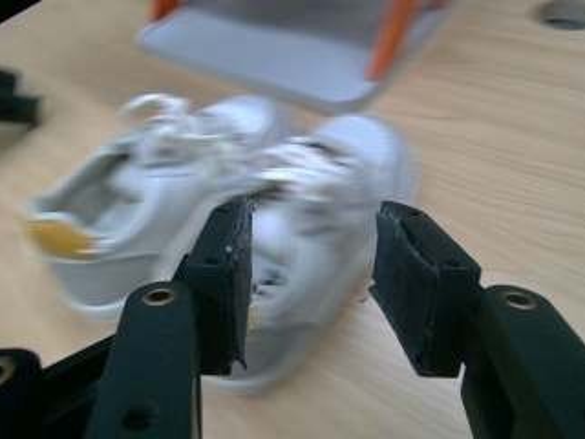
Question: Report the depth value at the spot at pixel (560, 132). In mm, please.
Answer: 238 mm.

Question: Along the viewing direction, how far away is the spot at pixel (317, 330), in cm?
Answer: 18.2 cm.

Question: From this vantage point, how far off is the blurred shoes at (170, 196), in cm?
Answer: 17.3 cm.

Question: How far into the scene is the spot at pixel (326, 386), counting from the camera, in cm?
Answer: 17.0 cm.

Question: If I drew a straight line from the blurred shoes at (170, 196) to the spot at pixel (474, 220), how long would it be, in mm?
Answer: 154 mm.

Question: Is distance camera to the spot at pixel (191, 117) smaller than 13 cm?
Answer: No.

